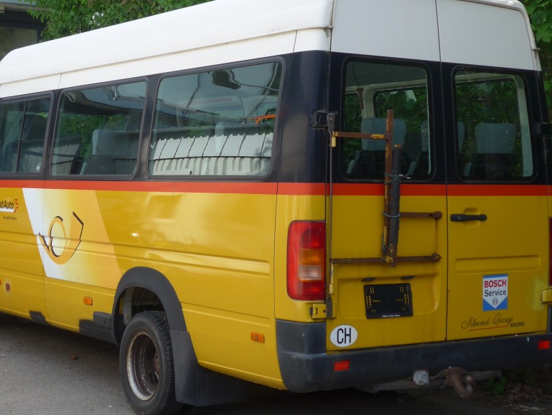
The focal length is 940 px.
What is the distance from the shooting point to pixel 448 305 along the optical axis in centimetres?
545

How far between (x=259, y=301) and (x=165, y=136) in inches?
59.2

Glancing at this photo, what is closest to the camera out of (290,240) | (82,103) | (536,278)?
(290,240)

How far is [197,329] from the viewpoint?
5.67 metres

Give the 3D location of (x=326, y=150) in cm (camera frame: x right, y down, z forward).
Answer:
(27, -30, 501)

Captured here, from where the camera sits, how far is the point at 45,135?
7.40m

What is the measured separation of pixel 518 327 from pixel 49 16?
8043 millimetres

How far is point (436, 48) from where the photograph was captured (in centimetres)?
551

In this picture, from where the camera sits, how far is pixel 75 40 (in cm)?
733

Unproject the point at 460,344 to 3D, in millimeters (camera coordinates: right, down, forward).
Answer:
(1046, 774, 5476)

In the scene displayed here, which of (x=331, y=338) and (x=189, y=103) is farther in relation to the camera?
(x=189, y=103)

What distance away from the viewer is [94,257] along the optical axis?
666cm

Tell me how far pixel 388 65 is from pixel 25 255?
12.1ft

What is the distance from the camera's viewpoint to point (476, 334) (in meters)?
5.58

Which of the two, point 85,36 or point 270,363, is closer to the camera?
point 270,363

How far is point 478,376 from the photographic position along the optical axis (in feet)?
18.5

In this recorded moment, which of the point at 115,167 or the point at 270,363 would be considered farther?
the point at 115,167

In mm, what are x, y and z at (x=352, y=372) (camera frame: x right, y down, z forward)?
(400, 870, 5051)

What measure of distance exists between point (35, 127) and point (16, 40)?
761 centimetres

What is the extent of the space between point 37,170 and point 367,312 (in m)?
3.47

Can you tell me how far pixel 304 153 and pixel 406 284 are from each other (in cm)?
96

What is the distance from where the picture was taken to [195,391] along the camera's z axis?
580cm

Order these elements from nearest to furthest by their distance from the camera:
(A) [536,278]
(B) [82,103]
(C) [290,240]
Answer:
1. (C) [290,240]
2. (A) [536,278]
3. (B) [82,103]
